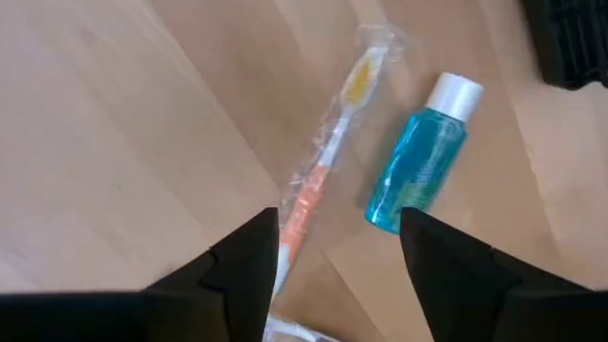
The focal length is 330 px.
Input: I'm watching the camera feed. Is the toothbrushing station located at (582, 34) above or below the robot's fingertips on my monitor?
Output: Above.
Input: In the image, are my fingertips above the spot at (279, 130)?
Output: No.
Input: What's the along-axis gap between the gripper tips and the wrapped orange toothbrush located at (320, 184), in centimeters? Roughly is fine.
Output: 7 cm.
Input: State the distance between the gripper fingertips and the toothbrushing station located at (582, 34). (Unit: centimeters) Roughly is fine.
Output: 17 cm.
